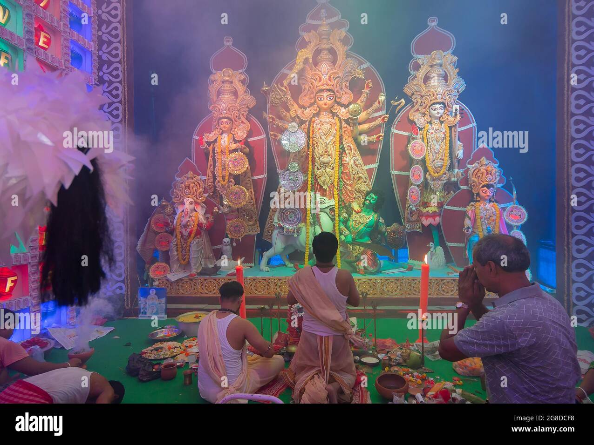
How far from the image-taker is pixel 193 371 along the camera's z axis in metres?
3.09

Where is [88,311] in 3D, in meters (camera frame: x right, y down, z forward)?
(-2.84, 1.22, 4.39)

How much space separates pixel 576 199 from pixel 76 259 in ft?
18.0

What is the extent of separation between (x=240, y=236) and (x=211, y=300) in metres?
1.05

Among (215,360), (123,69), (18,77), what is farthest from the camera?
(123,69)

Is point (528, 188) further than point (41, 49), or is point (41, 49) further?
point (528, 188)

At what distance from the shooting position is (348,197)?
501 centimetres

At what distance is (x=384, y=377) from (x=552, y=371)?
1.37 m

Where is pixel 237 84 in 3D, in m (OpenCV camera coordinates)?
(-0.91, -2.12, 4.95)

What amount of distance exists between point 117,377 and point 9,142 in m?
2.51

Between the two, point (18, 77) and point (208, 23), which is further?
point (208, 23)

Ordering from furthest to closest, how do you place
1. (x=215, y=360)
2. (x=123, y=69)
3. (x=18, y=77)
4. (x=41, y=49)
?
(x=123, y=69) → (x=41, y=49) → (x=215, y=360) → (x=18, y=77)

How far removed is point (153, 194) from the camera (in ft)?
16.3

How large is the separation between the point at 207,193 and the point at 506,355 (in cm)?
430

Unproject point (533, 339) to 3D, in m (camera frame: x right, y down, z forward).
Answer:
(1.18, 0.58, 1.62)

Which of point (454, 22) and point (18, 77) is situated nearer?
point (18, 77)

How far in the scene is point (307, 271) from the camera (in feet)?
8.70

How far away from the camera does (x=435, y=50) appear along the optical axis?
15.7ft

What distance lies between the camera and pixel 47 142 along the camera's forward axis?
59.2 inches

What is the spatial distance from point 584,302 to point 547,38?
3.60 m

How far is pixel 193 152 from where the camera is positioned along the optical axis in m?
5.06

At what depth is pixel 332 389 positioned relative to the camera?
8.11ft

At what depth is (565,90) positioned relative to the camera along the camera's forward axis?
14.0ft
